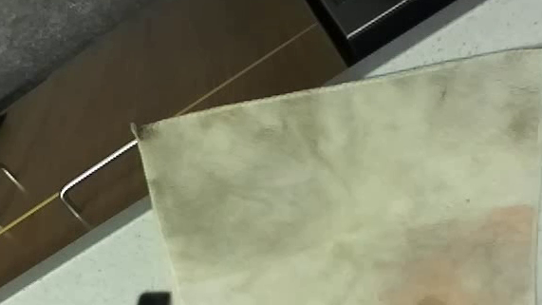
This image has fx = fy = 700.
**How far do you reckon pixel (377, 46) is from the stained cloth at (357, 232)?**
~14.5 cm

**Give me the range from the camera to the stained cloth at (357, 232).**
~54.8 cm

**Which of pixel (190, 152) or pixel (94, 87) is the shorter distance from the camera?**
Pixel (190, 152)

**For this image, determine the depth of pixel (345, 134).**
~51.0 cm

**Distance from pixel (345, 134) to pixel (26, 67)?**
~103.7 cm

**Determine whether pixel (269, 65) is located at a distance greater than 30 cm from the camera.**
Yep

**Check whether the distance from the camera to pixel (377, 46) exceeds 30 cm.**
Yep

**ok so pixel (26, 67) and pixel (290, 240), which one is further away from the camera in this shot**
Pixel (26, 67)

